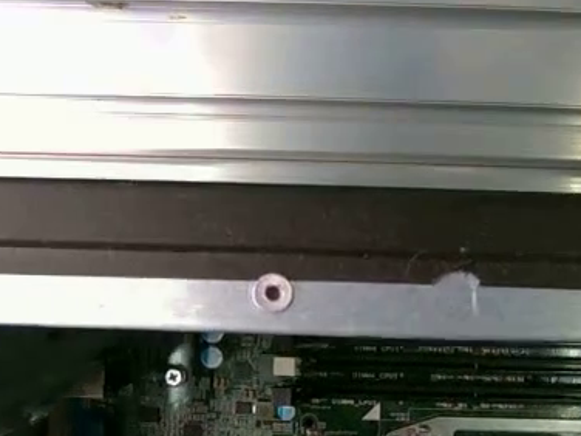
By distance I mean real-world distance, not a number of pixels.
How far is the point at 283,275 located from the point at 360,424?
0.524ft

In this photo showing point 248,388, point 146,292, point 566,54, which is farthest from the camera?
point 566,54

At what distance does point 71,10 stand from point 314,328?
0.228 meters

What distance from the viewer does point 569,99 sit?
24.5cm

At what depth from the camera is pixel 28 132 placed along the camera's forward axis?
262mm

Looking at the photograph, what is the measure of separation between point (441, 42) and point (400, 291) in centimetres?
19.8

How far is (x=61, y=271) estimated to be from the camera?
0.078 metres

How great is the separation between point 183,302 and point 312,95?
7.38 inches

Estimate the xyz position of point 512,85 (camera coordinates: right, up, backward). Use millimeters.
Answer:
(91, 54, -247)

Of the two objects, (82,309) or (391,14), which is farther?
(391,14)

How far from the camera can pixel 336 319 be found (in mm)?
75

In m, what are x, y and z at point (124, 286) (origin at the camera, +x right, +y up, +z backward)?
(-0.020, -0.009, -0.077)

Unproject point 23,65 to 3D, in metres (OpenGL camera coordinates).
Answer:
(-0.108, 0.062, -0.261)

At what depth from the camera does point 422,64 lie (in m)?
0.250

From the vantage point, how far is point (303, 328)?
0.248 ft

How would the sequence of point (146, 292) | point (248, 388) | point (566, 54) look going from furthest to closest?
point (566, 54) > point (248, 388) > point (146, 292)

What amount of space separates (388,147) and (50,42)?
0.475 feet

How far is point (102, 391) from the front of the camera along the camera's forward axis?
0.659ft

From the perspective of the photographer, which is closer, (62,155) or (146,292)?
(146,292)

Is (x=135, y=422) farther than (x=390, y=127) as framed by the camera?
No

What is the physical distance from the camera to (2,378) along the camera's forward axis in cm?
12.5

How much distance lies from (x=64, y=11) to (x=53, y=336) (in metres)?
0.167

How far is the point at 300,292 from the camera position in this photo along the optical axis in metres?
0.076
